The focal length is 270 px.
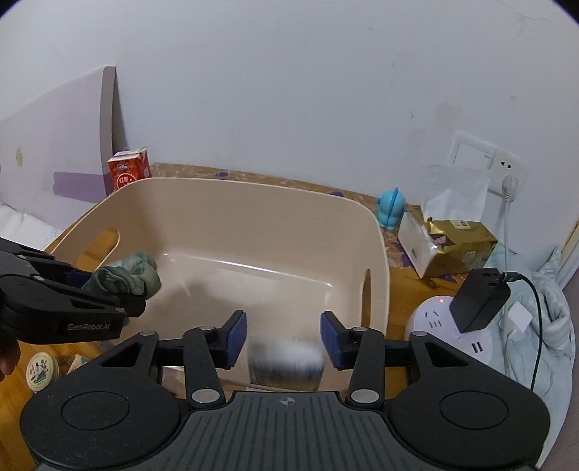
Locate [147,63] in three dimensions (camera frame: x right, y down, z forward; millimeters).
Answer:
(-320, -441, 442)

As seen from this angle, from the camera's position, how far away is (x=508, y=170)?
0.364 m

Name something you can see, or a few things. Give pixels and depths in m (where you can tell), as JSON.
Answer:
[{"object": "gold packet", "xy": [456, 246], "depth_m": 0.309}, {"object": "round tin", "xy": [42, 371]}, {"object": "black charger", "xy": [477, 300], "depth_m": 0.219}, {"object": "white power strip", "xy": [449, 333], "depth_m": 0.245}, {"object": "blue figurine", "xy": [391, 212], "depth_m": 0.406}]

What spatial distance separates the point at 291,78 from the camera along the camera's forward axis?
410 mm

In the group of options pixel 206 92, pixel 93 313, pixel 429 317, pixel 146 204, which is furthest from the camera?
pixel 206 92

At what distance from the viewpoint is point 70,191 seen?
0.641m

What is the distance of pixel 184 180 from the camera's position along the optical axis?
287 millimetres

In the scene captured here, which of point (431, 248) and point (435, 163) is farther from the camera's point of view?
point (435, 163)

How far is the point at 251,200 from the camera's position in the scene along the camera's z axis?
0.288m

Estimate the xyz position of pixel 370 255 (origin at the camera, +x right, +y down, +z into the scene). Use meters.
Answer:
(0.075, 0.000, 0.236)

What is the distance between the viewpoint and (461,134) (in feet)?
1.217

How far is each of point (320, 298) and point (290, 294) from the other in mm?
34

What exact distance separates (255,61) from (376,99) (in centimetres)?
23.0

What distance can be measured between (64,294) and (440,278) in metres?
0.420

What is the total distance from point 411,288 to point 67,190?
0.965 m

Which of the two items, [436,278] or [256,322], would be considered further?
[436,278]

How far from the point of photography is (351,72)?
37.3 centimetres

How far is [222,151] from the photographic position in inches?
21.61
